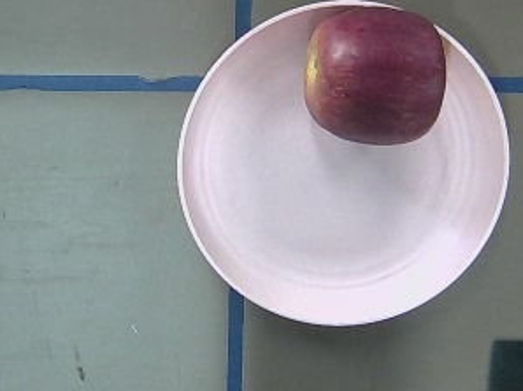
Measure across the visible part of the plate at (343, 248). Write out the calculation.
Actual size ≈ 19.8 cm
Edge pixels: (178, 163), (509, 163)
Size in the image = 509 − 178 = 331 px
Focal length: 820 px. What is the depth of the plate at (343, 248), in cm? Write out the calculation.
Depth = focal length × actual size ÷ size in the image = 820 × 19.8 ÷ 331 = 49.1 cm
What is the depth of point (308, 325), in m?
0.539
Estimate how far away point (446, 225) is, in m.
0.514
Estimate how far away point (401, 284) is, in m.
0.518
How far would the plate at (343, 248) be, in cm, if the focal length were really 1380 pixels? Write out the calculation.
Depth = focal length × actual size ÷ size in the image = 1380 × 19.8 ÷ 331 = 82.5 cm
